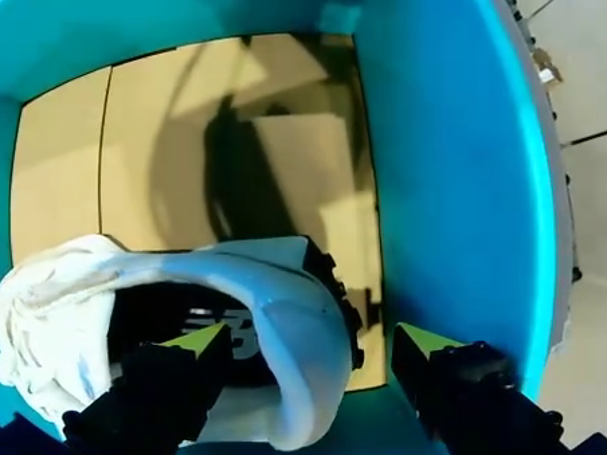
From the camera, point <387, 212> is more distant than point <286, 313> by 89 millimeters.
